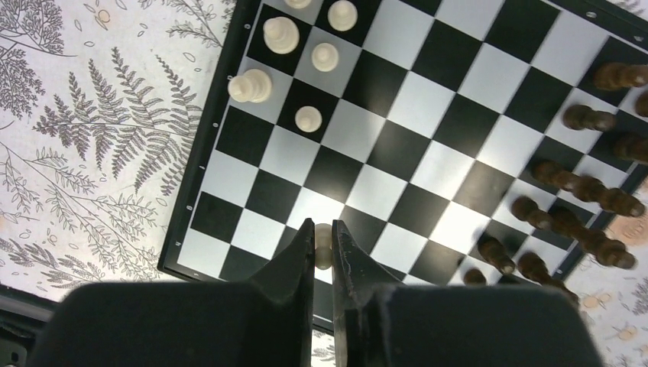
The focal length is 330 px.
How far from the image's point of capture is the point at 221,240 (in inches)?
9.47

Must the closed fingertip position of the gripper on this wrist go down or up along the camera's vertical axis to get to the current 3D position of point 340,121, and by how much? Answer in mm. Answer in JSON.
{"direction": "up", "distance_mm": 60}

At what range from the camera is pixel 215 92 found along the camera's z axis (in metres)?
0.209

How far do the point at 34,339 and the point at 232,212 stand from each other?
24.0cm

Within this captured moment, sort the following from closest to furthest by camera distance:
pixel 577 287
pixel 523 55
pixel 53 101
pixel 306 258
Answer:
pixel 306 258, pixel 523 55, pixel 53 101, pixel 577 287

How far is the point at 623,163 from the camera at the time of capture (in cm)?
21.1

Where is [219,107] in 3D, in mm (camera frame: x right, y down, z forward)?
(-69, -51, 210)

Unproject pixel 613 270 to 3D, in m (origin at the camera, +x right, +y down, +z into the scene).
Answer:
(0.223, 0.065, 0.254)

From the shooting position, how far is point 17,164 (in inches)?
9.67

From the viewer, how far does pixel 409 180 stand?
0.220m

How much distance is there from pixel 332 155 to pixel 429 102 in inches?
2.70

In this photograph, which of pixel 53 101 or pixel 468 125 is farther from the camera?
pixel 53 101

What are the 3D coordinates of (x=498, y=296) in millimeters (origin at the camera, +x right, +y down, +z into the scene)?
(17, 11, 33)

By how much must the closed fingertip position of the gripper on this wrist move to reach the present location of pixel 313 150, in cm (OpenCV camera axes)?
(-0.8, -4.2, 6.7)

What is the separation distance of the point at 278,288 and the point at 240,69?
166 mm

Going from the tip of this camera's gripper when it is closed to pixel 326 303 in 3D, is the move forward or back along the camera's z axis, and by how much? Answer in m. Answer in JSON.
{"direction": "back", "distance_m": 0.041}

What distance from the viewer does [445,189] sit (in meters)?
0.221

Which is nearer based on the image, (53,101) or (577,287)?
(53,101)

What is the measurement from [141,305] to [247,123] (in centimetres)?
19.0

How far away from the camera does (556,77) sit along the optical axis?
19.7 centimetres

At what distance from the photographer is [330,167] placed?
0.219m

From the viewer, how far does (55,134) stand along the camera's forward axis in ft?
0.779

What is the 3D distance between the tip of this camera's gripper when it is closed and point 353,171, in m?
0.078

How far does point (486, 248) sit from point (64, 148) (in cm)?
31.3

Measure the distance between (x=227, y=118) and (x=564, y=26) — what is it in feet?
0.683

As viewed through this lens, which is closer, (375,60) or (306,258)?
(306,258)

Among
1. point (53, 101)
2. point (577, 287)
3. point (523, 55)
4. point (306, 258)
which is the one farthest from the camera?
point (577, 287)
